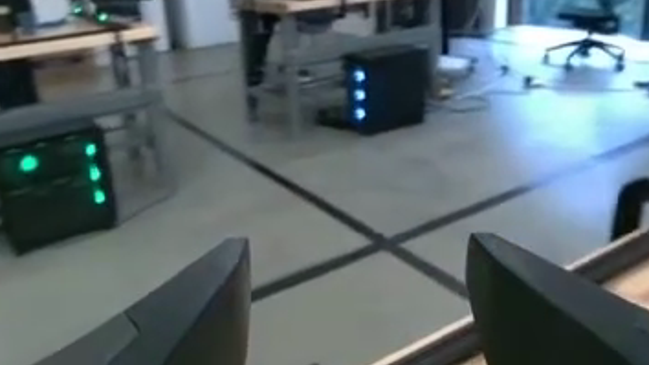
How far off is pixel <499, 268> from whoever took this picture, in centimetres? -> 9.2
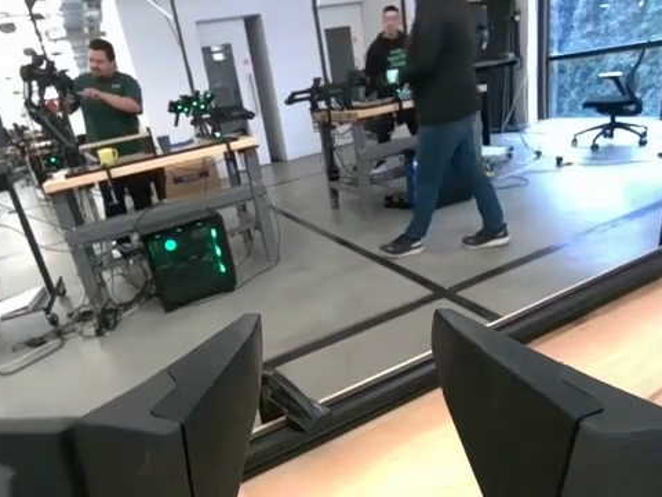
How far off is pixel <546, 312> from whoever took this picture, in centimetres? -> 43.4
